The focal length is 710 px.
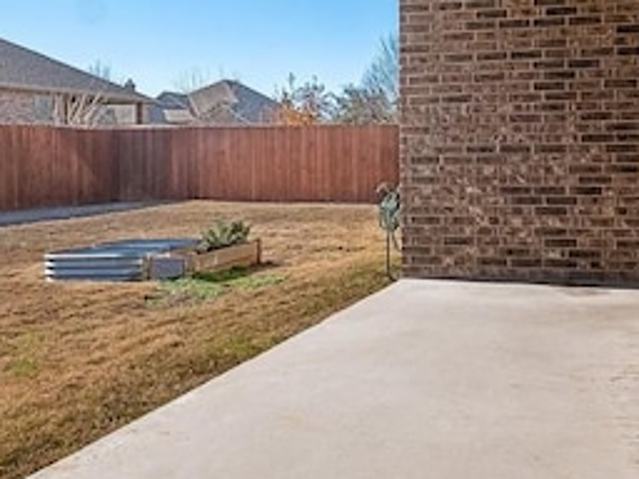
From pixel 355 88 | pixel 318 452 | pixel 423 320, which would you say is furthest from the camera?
pixel 355 88

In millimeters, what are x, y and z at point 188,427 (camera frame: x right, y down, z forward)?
(-447, 691, 2945)

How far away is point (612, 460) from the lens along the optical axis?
228 centimetres

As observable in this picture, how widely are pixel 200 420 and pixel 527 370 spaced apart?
1.42 meters

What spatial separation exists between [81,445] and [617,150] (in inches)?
159

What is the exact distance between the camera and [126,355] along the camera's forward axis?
4.52m

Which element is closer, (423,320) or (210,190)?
(423,320)

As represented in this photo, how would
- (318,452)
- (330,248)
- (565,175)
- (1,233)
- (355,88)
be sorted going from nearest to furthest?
(318,452) < (565,175) < (330,248) < (1,233) < (355,88)

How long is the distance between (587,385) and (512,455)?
78 cm

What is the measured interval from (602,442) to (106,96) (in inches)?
897

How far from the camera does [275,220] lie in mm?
12561

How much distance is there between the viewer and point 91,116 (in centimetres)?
2338

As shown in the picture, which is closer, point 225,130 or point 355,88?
point 225,130

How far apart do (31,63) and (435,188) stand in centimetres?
1936

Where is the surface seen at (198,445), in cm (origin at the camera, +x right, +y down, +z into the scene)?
(-38, 71, 276)

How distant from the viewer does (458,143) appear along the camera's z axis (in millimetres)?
5724

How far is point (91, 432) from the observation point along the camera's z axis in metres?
3.21

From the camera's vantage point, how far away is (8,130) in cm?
1581

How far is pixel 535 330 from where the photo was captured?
3.95 m

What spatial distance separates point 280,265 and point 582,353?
4682 millimetres

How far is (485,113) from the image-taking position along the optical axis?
5.56 m

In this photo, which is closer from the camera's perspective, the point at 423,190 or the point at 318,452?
the point at 318,452

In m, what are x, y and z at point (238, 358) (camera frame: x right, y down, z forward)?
(-0.39, 0.63, 4.17)
